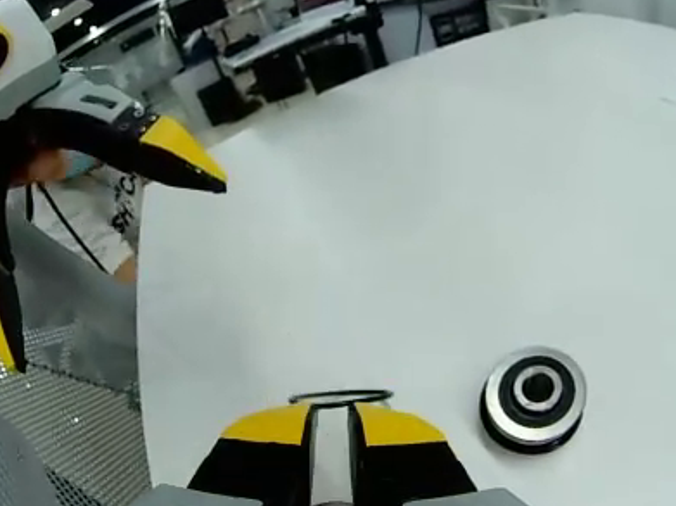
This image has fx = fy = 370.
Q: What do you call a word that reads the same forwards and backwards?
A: A word that reads the same both ways is called a palindrome.
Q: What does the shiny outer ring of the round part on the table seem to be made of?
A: Metal.
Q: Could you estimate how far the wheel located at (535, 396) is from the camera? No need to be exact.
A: 0.12 meters.
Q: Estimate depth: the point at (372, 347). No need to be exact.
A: 0.18 meters.
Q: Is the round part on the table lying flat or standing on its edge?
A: Lying flat.
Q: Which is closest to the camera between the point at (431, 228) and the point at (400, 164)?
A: The point at (431, 228).
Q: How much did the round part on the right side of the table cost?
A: Can't tell from the photo.
